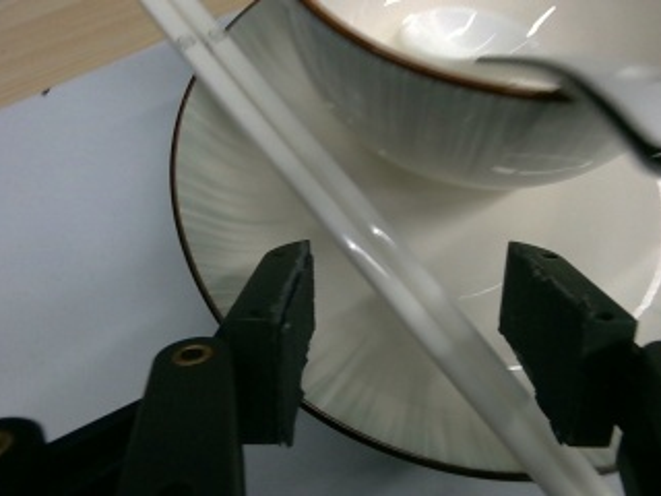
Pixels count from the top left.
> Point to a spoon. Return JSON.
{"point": [657, 116]}
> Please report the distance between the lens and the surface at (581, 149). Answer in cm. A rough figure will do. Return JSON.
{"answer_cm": 9}
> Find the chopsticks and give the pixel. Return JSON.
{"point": [387, 275]}
